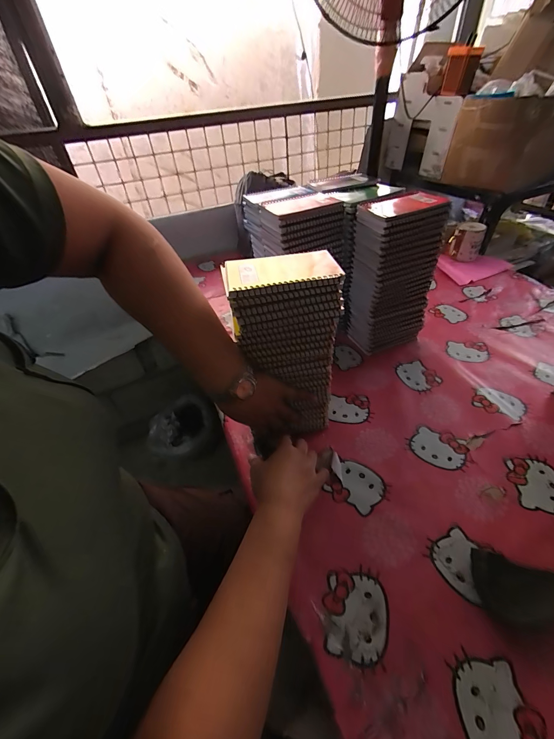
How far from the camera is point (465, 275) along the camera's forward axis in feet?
2.861

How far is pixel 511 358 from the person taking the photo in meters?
0.631

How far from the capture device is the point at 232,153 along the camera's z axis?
3.248ft

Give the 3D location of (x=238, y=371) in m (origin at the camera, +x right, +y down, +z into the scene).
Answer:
(-0.045, 0.002, 0.356)

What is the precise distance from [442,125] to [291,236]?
88.4cm

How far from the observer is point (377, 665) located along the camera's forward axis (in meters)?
0.314

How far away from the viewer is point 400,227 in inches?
19.50

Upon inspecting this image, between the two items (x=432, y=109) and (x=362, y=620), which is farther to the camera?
(x=432, y=109)

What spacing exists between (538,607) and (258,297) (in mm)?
448

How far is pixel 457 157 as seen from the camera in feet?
3.153

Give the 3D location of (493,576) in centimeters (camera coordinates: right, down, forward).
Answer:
(24.4, 23.3, 34.6)

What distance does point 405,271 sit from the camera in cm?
56.0

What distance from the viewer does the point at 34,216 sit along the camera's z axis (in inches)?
9.24

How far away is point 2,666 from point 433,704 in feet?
1.210

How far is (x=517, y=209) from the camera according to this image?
4.902 feet

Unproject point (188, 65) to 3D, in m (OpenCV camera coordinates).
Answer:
(-0.384, -1.324, 1.337)

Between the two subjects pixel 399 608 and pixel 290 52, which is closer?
pixel 399 608

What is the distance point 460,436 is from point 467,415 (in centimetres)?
5.1

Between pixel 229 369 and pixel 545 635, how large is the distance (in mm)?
430

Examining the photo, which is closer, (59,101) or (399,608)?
(399,608)

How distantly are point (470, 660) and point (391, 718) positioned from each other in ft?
0.320

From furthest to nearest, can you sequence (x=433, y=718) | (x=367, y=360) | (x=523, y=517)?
(x=367, y=360), (x=523, y=517), (x=433, y=718)

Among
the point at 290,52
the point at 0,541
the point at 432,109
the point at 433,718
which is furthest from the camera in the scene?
the point at 290,52
